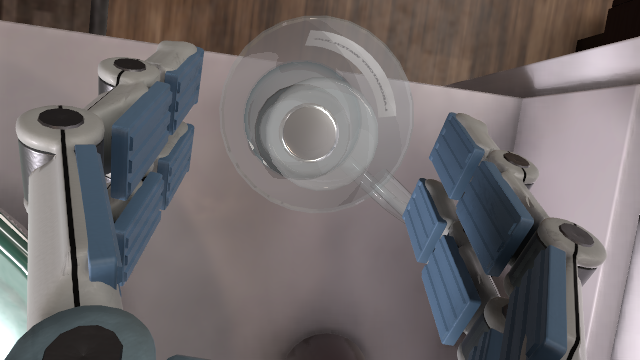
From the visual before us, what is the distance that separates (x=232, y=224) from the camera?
34.4cm

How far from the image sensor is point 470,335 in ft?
0.397

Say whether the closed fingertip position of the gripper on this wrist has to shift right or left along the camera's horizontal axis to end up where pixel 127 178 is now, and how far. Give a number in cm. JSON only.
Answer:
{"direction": "left", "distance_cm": 4.0}

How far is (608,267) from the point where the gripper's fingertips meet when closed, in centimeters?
20.8

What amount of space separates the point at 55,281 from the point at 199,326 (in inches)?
12.32

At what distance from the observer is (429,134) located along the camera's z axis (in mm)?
353

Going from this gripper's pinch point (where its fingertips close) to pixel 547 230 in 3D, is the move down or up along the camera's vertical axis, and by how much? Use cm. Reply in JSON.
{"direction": "down", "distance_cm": 1.8}

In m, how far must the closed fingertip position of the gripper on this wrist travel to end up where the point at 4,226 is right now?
0.143

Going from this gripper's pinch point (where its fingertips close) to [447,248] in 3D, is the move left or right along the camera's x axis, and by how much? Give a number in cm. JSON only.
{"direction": "right", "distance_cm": 4.1}

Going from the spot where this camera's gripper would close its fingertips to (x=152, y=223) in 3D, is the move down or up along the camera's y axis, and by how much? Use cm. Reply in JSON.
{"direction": "down", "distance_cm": 1.9}

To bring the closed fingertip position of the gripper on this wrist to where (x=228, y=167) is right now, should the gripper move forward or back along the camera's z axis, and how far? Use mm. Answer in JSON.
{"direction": "forward", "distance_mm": 190}

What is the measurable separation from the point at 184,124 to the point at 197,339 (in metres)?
0.251

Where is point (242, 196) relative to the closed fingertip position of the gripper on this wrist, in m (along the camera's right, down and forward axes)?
(-0.058, 0.019, 0.194)

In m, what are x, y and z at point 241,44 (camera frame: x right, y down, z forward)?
(-0.204, -0.351, 1.145)

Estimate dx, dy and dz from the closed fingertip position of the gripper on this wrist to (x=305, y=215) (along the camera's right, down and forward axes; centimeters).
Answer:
(-0.9, 3.5, 20.1)

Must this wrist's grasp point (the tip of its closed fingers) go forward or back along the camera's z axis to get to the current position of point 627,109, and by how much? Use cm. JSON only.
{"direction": "forward", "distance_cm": 10.2}

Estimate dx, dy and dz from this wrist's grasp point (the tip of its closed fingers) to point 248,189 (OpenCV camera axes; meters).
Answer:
(-0.053, 0.014, 0.193)

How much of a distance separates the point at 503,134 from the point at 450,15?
954mm

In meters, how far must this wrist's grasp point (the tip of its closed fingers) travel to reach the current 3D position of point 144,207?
0.056

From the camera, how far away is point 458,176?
137mm
